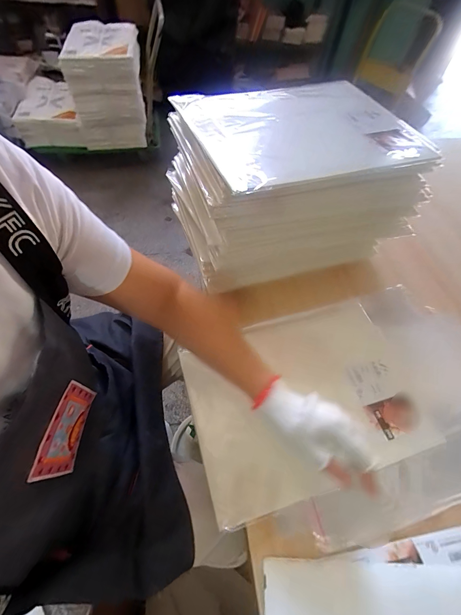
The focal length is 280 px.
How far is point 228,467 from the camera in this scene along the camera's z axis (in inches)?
16.33

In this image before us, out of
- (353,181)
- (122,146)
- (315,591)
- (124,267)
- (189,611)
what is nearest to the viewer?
(124,267)

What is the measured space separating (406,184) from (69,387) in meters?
0.538

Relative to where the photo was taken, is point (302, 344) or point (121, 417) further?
point (302, 344)

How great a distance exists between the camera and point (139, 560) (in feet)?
1.244

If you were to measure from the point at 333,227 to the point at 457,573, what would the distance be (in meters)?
0.490

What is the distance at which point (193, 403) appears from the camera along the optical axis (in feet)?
1.524

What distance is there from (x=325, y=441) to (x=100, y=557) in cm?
33.4

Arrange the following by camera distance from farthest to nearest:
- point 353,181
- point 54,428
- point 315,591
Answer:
point 353,181 → point 315,591 → point 54,428

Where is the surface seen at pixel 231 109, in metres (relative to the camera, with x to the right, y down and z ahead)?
(0.002, -0.374, 0.529)

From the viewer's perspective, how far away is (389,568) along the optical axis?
347 millimetres

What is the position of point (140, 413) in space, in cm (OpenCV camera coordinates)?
(-14.9, 17.5, 46.4)

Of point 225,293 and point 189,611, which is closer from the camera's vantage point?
point 225,293

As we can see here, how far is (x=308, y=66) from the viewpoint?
1837 millimetres

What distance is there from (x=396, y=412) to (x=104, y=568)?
0.477 m

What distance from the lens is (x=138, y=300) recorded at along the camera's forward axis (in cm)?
33.8

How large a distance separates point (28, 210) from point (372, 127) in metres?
0.523

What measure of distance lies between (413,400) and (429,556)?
20.3 cm

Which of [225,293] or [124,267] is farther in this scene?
[225,293]

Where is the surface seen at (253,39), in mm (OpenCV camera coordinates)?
(121, -1396, 1460)

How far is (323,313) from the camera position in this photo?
0.544 metres

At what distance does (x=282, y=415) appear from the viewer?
1.097 ft

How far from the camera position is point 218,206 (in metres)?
0.378
